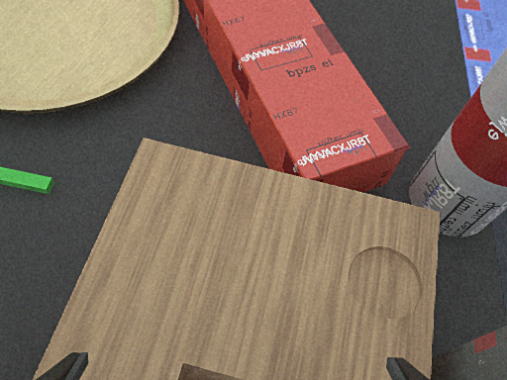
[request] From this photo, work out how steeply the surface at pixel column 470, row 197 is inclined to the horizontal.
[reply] About 90°.
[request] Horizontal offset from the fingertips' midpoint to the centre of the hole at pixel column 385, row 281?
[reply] About 80 millimetres.
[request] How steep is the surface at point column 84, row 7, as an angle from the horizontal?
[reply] About 0°.
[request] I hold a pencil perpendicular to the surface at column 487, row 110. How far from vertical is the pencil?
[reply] About 90°.
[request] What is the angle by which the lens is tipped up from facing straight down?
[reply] About 30°.
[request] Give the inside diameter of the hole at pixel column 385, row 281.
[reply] About 34 millimetres.
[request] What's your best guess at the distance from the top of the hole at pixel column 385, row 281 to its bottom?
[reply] About 4 millimetres.
